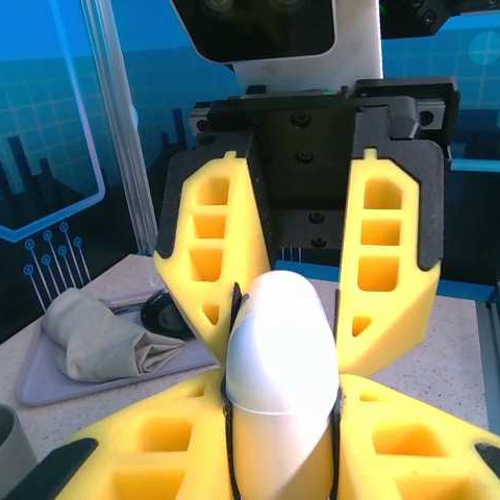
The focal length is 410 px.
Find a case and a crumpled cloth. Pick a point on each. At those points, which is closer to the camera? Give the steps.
Case: pixel (279, 353), depth: about 6.8 cm
Crumpled cloth: pixel (103, 340), depth: about 58.9 cm
Depths: 6.8 < 58.9
Closer to the camera: case
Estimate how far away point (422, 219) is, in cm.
10.8
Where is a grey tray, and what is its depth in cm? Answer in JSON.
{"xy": [34, 384], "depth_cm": 54.7}
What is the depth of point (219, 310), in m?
0.11
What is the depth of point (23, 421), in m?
0.50
